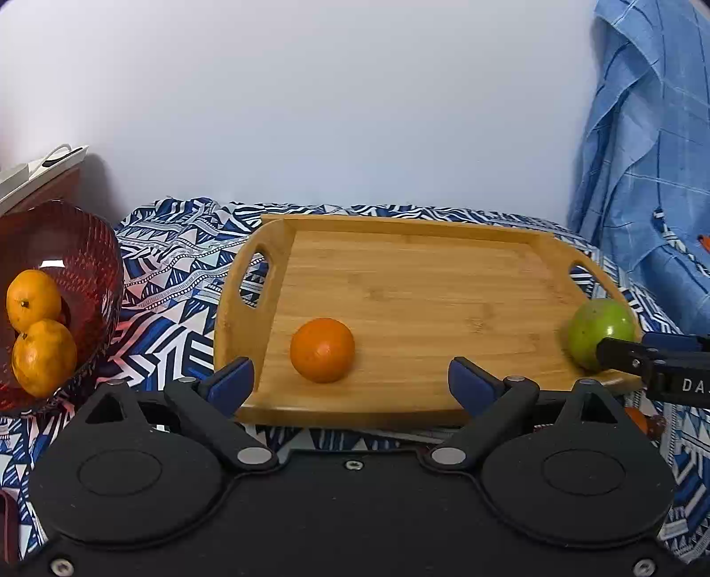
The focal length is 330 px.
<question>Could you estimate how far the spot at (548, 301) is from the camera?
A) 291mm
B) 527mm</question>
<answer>A</answer>
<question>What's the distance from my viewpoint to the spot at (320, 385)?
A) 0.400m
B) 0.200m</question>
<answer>B</answer>
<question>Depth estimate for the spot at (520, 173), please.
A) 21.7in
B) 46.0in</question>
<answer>A</answer>
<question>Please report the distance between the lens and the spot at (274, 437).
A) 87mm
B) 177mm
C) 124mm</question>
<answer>B</answer>
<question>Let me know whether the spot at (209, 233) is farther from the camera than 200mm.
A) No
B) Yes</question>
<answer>B</answer>
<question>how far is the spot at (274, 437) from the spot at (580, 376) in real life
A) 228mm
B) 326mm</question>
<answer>A</answer>
